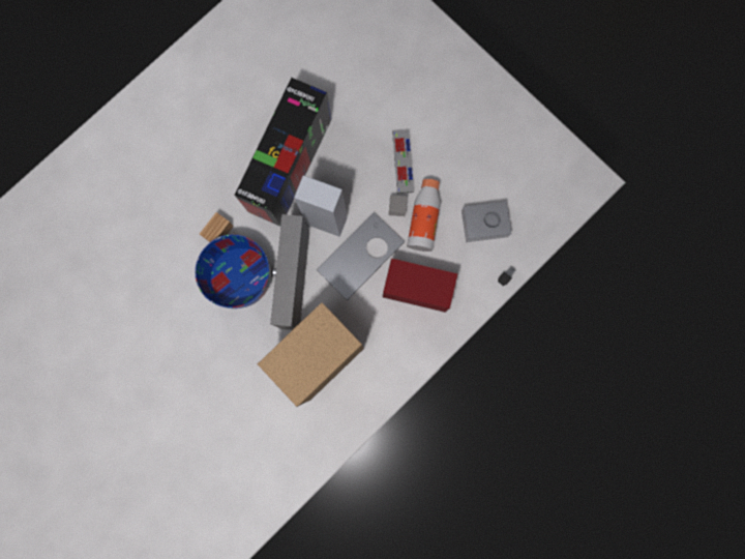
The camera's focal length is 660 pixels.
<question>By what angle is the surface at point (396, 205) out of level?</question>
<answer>Approximately 0°.</answer>
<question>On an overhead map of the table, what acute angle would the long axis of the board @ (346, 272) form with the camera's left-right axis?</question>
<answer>Approximately 46°.</answer>
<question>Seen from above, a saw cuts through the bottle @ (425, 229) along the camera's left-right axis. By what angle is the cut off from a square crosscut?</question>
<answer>Approximately 12°.</answer>
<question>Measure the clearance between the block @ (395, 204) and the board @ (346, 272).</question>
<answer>Approximately 15 millimetres.</answer>
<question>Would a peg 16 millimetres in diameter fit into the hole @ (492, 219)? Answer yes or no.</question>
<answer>Yes.</answer>
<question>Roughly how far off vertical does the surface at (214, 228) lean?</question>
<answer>Approximately 89°.</answer>
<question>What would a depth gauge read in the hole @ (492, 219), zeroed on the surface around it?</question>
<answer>Approximately 21 millimetres.</answer>
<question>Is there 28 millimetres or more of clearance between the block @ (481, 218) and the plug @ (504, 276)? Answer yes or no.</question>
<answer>Yes.</answer>
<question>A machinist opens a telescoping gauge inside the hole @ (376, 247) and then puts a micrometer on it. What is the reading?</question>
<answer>Approximately 37 millimetres.</answer>
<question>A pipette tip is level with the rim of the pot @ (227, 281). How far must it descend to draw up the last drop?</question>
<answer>Approximately 70 millimetres.</answer>
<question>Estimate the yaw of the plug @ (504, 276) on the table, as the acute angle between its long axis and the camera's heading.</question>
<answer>Approximately 43°.</answer>
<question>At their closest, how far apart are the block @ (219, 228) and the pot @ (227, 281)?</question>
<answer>Approximately 9 millimetres.</answer>
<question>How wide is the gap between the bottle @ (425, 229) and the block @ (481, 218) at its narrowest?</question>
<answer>Approximately 38 millimetres.</answer>
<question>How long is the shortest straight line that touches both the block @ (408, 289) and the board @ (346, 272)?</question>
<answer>Approximately 10 millimetres.</answer>
